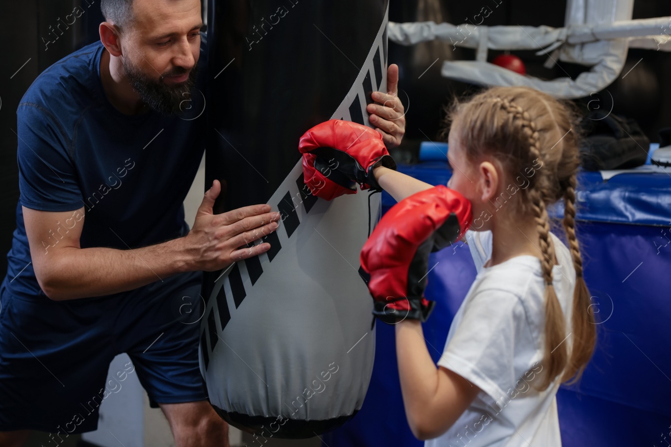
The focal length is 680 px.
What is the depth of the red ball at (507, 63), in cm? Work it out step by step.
Edge pixels: (493, 59), (525, 72)
True size ≈ 13.1 cm
Size in the image = √((525 − 493)² + (72 − 59)²) = 35 px
Depth = focal length × true size / size in the image = 680 × 13.1 / 35 = 254.5 cm
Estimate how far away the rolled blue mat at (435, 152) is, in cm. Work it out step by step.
Edge pixels: (419, 151), (447, 151)
True size ≈ 10.3 cm
Size in the image = 447 − 419 = 28 px
Depth = focal length × true size / size in the image = 680 × 10.3 / 28 = 250.1 cm
